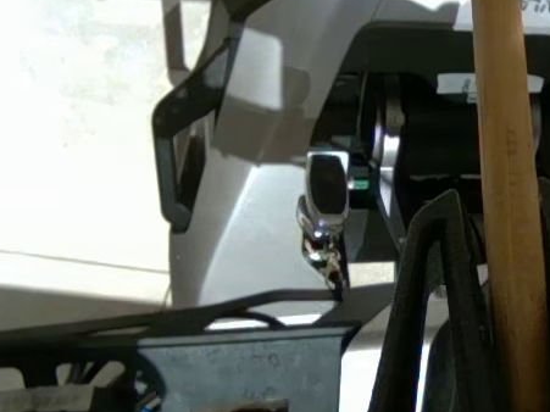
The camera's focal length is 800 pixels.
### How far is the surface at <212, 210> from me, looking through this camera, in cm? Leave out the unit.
77.5

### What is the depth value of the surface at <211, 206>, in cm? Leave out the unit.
77.2

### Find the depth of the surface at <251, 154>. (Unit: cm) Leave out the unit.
72.2

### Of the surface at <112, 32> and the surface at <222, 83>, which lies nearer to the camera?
surface at <222, 83>

